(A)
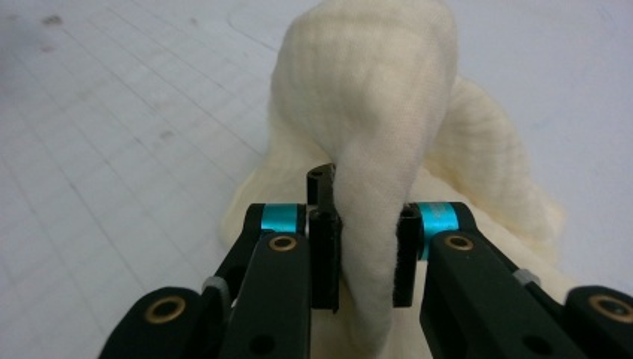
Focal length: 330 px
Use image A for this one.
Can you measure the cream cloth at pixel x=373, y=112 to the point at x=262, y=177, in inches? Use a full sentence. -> Going straight from the cream cloth at pixel x=373, y=112 to the point at x=262, y=177 covers 4.3in.
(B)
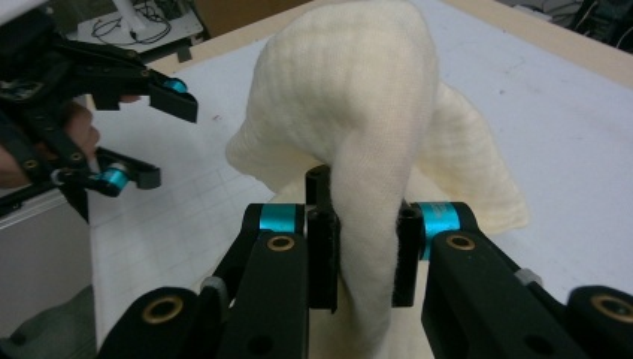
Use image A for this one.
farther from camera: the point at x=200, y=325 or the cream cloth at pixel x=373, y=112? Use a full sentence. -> Depth comparison of the point at x=200, y=325 and the cream cloth at pixel x=373, y=112: the farther is the cream cloth at pixel x=373, y=112.
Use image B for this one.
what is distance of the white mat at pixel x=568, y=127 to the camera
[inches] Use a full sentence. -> The range from the camera to the white mat at pixel x=568, y=127 is 11.4in.
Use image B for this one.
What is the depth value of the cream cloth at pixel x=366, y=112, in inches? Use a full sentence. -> The distance between the lens and the cream cloth at pixel x=366, y=112 is 3.2in.
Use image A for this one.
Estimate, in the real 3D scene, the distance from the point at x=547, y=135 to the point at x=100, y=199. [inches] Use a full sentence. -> Measured in 3D, the distance from the point at x=547, y=135 to the point at x=100, y=199 is 10.7in.
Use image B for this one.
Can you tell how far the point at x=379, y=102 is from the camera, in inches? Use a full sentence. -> The camera depth at the point at x=379, y=102 is 3.2in.
